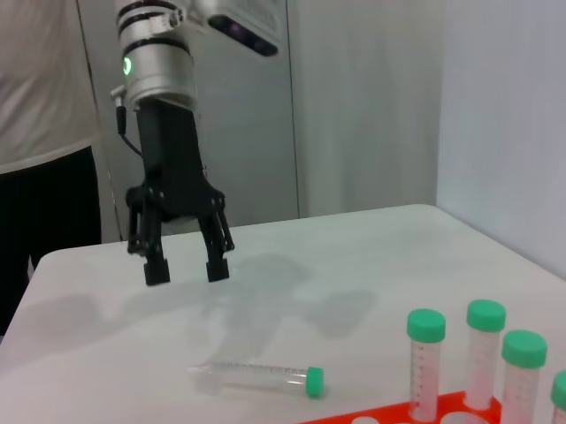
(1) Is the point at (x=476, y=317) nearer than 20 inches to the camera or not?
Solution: Yes
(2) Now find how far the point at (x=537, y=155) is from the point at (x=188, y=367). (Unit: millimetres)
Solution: Approx. 469 millimetres
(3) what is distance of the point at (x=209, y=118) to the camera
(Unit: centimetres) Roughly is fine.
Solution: Approx. 193 centimetres
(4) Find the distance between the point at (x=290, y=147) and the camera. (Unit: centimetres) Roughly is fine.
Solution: Approx. 193 centimetres
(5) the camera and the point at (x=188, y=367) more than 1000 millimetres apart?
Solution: No
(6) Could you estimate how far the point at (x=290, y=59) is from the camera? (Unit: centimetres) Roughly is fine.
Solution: Approx. 181 centimetres
